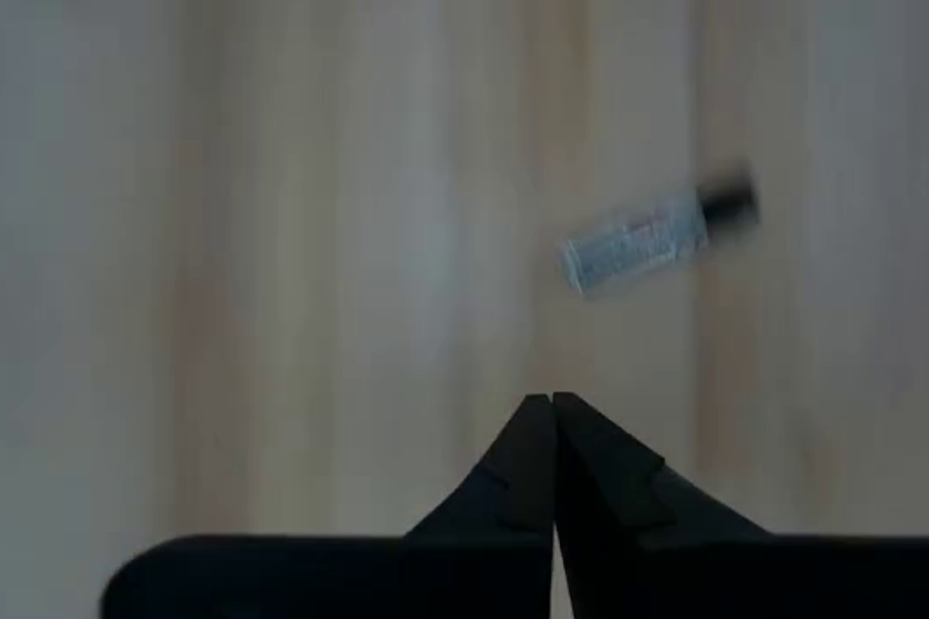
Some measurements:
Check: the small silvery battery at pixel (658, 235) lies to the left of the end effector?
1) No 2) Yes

1) No

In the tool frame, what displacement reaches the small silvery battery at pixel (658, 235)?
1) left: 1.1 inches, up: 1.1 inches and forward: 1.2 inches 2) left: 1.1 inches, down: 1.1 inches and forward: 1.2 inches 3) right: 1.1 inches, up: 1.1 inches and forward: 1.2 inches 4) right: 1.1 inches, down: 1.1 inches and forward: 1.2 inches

3) right: 1.1 inches, up: 1.1 inches and forward: 1.2 inches

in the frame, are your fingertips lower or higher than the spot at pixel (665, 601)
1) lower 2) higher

2) higher

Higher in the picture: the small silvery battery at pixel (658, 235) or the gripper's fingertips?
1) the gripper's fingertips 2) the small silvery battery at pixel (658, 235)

2) the small silvery battery at pixel (658, 235)

